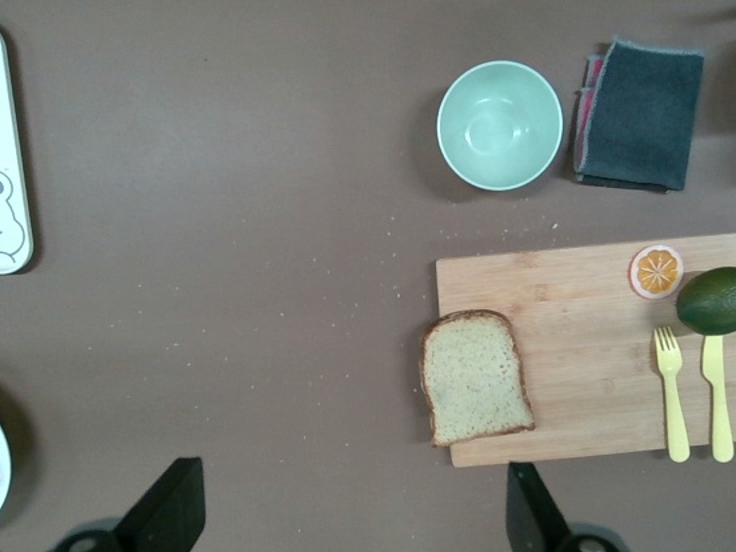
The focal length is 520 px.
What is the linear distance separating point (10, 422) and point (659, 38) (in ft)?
2.75

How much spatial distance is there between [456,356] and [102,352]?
1.317 ft

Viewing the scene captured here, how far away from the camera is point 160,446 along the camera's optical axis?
24.06 inches

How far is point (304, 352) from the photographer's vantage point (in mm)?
586

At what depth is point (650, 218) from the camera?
1.781 ft

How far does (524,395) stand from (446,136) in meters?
0.28

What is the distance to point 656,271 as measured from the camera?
53.2 cm

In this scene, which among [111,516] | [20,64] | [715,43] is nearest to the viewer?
[715,43]

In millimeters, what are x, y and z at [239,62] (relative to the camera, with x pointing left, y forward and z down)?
(134, 548, -223)

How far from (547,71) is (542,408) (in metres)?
0.36

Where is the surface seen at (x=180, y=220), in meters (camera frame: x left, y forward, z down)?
(0.204, 0.574, -0.060)

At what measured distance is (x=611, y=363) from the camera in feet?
1.81

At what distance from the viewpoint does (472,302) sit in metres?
0.55

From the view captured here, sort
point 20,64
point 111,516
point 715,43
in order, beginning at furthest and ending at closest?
point 111,516, point 20,64, point 715,43

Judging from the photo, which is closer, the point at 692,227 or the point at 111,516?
the point at 692,227

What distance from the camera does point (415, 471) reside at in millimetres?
599

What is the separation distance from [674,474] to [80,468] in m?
0.70

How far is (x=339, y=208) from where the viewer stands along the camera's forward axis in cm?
56.2

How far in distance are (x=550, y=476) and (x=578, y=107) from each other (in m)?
0.42

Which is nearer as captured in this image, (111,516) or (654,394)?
(654,394)

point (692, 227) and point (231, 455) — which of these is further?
point (231, 455)

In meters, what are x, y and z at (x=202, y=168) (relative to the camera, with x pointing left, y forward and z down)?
(0.177, 0.565, -0.115)

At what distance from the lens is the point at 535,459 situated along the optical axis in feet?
1.89
